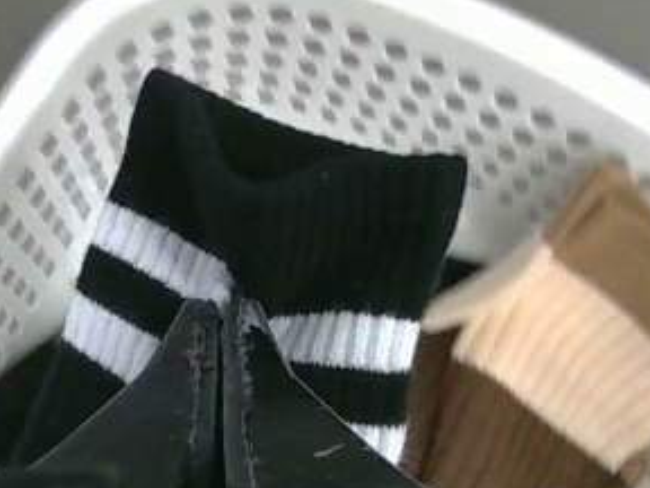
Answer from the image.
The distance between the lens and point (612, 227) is 26.5 cm.
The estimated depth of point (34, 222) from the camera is 25.5 cm.
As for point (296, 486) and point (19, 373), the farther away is point (19, 373).
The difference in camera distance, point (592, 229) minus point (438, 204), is 11.9 cm.
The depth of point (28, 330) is 28.4 cm.
